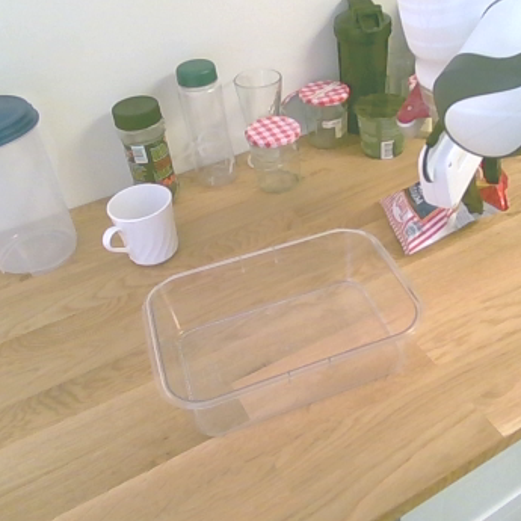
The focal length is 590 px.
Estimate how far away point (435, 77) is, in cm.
57.9
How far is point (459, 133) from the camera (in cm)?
48.0
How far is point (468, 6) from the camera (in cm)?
51.1
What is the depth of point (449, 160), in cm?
60.7
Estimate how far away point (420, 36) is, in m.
0.543
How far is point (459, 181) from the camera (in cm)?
64.2
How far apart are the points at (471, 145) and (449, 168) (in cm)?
12.8
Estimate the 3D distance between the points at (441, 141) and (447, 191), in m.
0.053
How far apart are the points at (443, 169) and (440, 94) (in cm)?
13.9
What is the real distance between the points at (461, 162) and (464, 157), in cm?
0.7
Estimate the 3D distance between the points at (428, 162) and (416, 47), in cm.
11.4
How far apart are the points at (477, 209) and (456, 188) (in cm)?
10.2
